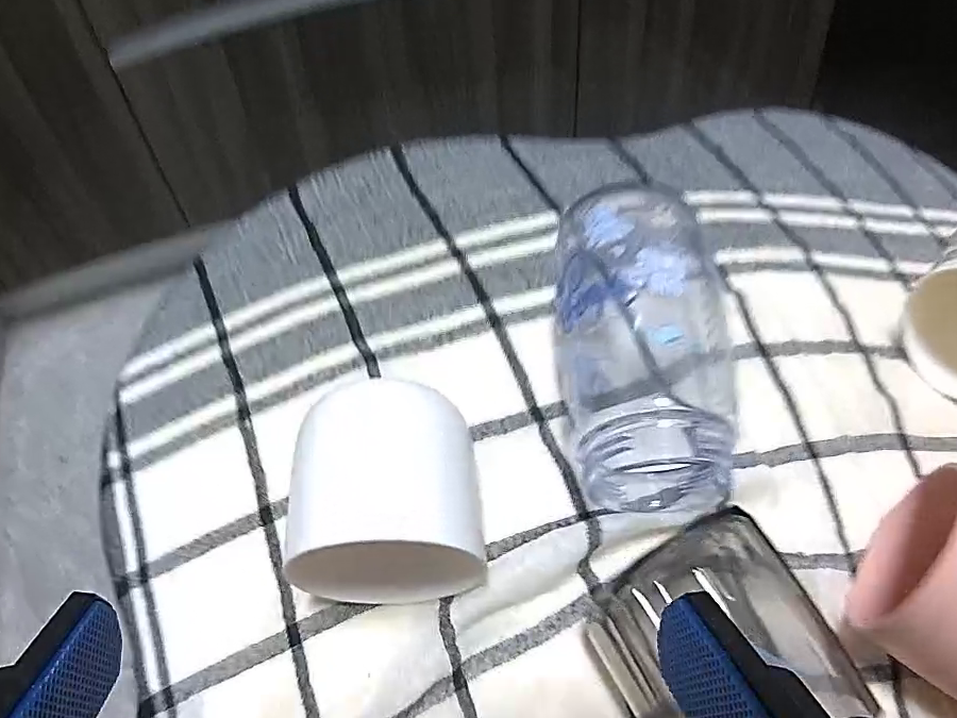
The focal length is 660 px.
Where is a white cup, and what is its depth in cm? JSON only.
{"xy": [382, 523], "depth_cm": 18.9}
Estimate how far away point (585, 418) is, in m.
0.225
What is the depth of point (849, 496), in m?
0.234
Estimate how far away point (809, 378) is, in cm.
26.3
